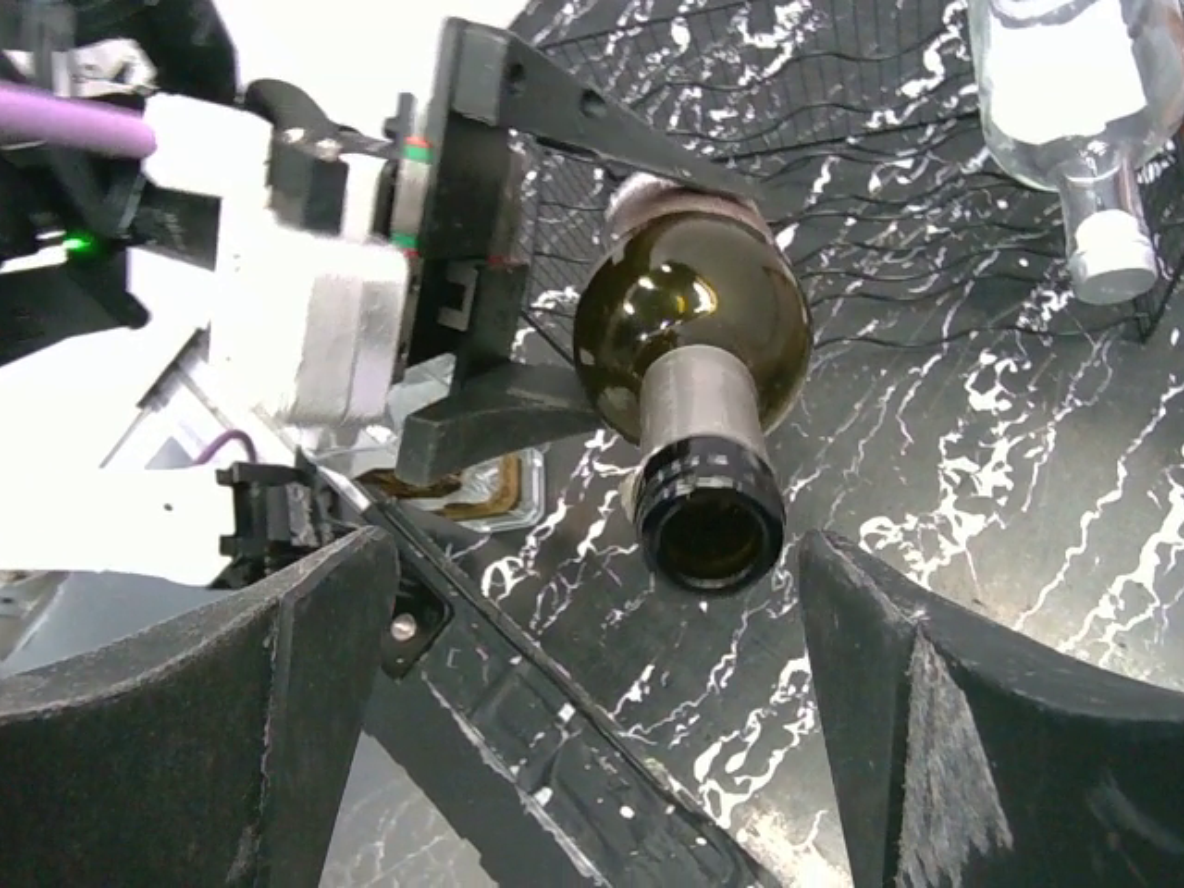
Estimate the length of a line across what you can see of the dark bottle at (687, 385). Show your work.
True size ≈ 6.3 cm
Opposite edges: (578, 370), (793, 400)
Size in the image = √((793 - 578)² + (400 - 370)²) = 217 px
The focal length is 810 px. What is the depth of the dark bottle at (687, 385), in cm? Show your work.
Distance = focal length × true size / size in the image = 810 × 6.3 / 217 = 23.5 cm
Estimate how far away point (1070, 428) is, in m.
0.497
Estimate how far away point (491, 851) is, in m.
0.534
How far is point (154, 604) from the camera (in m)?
0.698
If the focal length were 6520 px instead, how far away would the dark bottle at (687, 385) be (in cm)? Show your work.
Distance = focal length × true size / size in the image = 6520 × 6.3 / 217 = 189.3 cm
